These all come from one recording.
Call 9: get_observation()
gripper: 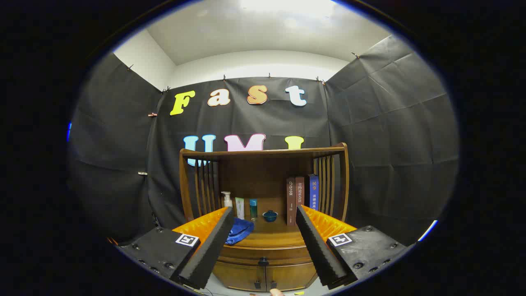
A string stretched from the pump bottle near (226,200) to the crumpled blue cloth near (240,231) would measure nine inches.
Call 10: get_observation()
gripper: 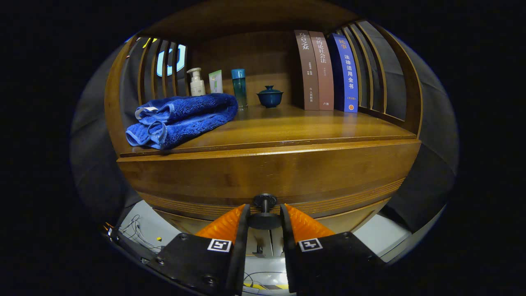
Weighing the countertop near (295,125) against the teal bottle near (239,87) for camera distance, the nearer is the countertop.
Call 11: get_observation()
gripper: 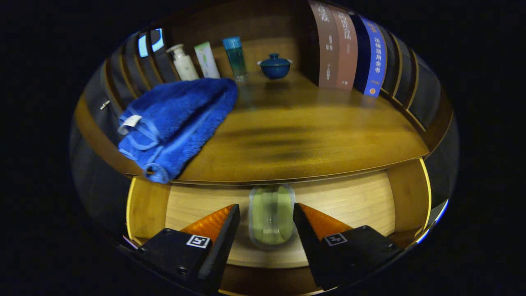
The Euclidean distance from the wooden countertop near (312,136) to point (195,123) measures five inches.
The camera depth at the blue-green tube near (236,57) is eight inches.
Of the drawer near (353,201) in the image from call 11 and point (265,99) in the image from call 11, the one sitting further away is point (265,99) in the image from call 11.
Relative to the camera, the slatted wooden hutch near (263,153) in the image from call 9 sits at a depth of sixteen inches.
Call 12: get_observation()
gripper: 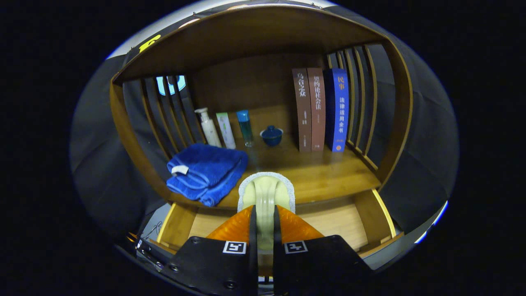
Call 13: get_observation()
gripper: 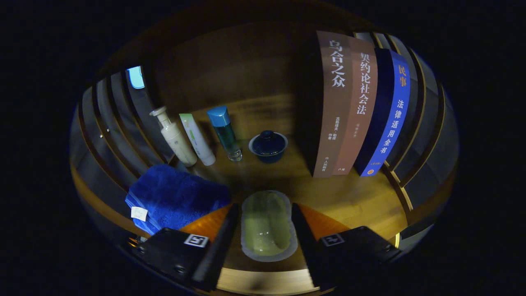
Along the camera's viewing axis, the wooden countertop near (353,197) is seven inches out.
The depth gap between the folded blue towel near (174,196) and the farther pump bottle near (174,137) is three inches.
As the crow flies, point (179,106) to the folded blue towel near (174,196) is eleven inches.
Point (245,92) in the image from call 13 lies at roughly eleven inches from the camera.
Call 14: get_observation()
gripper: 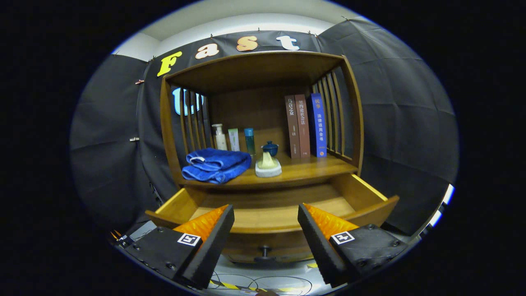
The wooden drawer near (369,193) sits nine inches from the camera.
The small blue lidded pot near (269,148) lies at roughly twenty-one inches from the camera.
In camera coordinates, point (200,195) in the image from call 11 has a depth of six inches.
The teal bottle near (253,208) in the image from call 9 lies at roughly twenty-four inches from the camera.
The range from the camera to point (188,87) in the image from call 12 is sixteen inches.
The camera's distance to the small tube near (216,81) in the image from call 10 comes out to twelve inches.
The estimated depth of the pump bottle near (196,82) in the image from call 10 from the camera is twelve inches.
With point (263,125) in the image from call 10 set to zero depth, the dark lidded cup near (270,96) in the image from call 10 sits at five inches.
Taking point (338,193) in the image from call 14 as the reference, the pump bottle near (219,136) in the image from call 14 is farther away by seven inches.
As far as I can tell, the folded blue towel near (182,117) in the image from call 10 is six inches from the camera.
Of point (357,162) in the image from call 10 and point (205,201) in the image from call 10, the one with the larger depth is point (205,201) in the image from call 10.
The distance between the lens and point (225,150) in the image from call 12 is thirteen inches.
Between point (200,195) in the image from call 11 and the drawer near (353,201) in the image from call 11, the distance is eight inches.
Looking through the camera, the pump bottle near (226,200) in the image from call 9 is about twenty-four inches away.
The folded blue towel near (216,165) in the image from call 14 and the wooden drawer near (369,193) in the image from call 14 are sixteen inches apart.
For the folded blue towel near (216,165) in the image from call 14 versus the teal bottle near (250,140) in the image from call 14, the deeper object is the teal bottle.
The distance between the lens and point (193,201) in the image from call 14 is fourteen inches.
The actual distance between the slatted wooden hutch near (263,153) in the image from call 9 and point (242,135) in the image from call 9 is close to thirty-one inches.
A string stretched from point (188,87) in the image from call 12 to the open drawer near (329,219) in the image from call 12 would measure twenty-seven inches.
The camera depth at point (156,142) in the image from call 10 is four inches.
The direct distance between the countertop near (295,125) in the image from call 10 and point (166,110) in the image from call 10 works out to seven inches.
